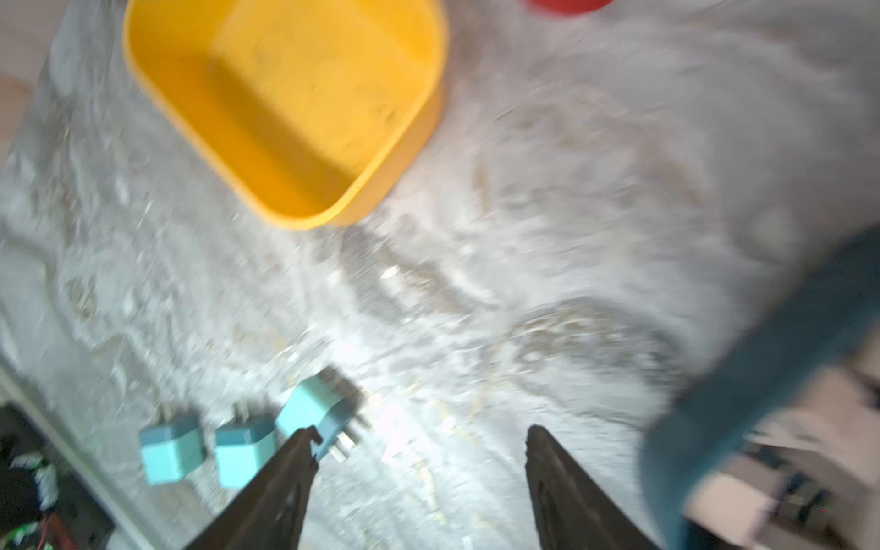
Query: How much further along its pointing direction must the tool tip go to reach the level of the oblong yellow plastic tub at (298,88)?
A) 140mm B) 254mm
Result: B
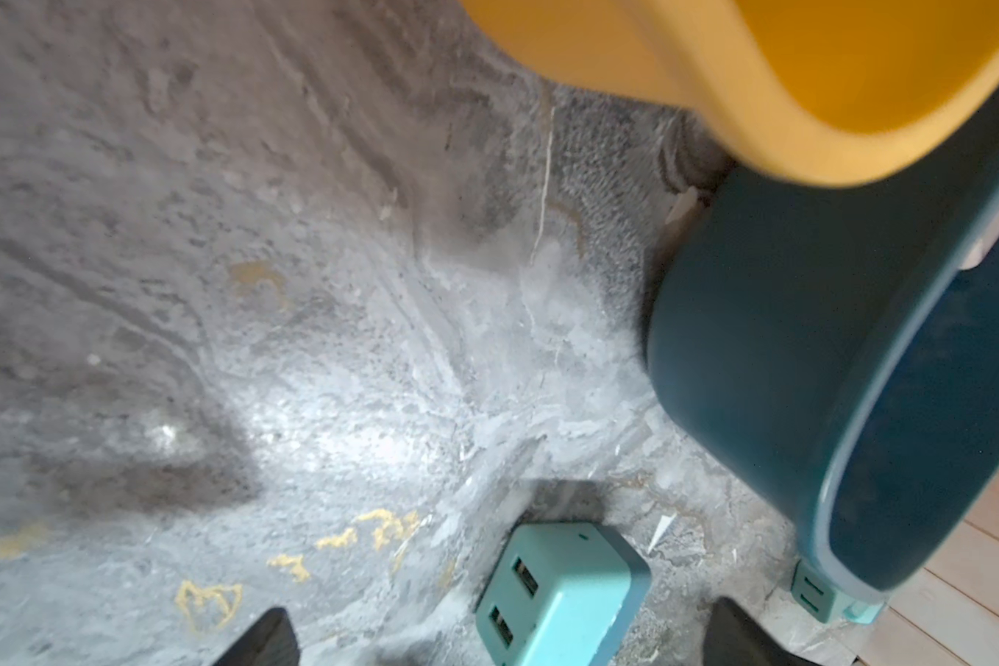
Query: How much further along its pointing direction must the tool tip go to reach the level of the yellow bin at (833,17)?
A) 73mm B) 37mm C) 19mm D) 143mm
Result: B
